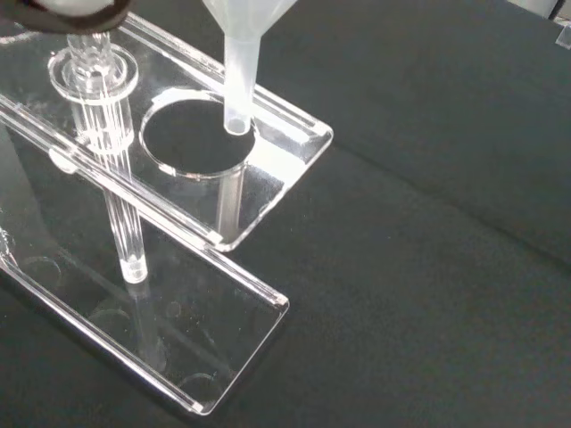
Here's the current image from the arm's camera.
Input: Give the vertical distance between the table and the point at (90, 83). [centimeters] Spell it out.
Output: nineteen centimetres
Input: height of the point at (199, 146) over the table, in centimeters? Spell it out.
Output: nineteen centimetres
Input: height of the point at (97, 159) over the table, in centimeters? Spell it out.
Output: eighteen centimetres
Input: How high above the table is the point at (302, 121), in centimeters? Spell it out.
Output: nineteen centimetres
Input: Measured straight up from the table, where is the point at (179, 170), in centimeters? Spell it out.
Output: nineteen centimetres
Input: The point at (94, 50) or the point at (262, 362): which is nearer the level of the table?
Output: the point at (262, 362)
